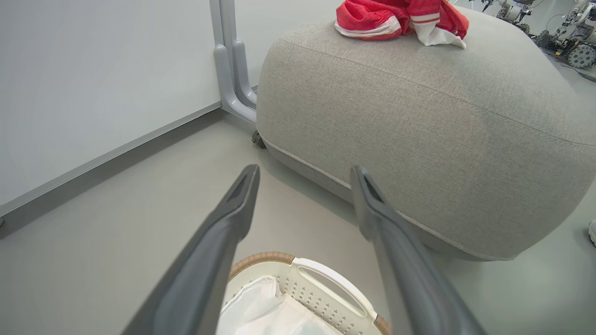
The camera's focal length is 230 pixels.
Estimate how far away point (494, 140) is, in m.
0.282
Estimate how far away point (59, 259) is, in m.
0.384
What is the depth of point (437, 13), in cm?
34.0
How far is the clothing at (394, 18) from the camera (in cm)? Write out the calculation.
Physical size ≈ 21.2 cm
Edge pixels: (336, 14), (468, 25)
Apparent size = √((468 − 336)² + (25 − 14)²) = 132 px
Distance = focal length × physical size / apparent size = 230 × 21.2 / 132 = 36.9 cm
